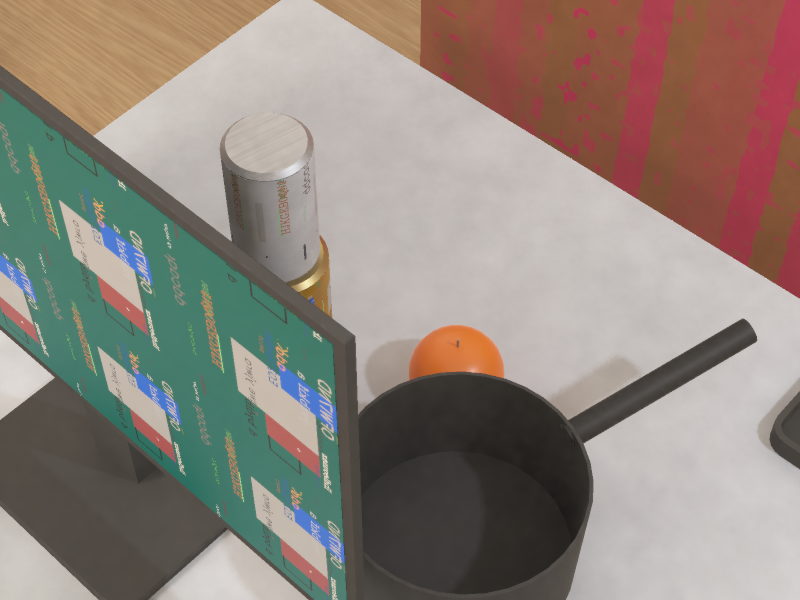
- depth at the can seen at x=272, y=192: 3.5 feet
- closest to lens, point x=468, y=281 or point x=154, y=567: point x=154, y=567
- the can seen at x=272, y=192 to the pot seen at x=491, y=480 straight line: 1.2 feet
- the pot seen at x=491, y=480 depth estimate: 4.3 feet
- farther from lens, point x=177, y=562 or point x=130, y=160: point x=130, y=160
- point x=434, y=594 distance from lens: 3.6 feet
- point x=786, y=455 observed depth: 4.3 feet
